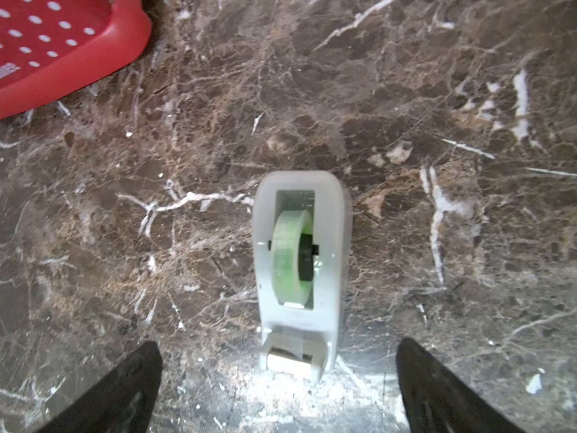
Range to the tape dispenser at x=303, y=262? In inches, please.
Approximately 5.1 inches.
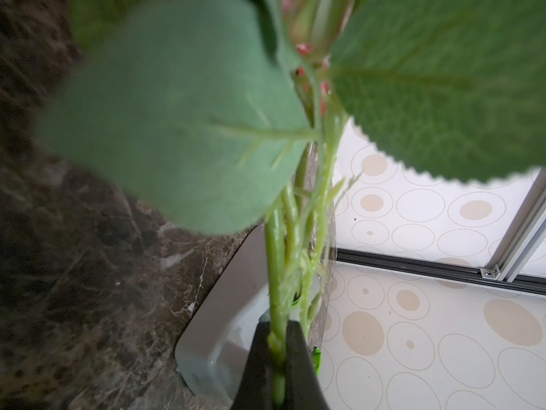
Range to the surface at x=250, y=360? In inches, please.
Approximately 2.8 inches.
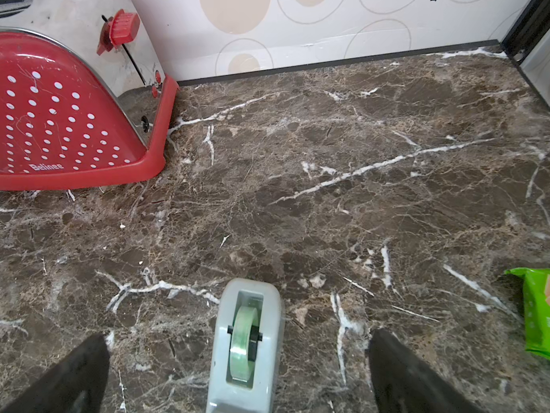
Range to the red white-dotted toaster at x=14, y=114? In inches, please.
Approximately 9.1 inches.
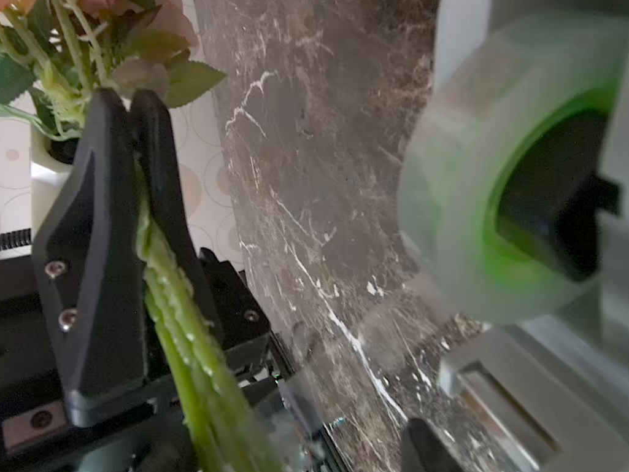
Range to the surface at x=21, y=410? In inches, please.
Approximately 5.1 inches.
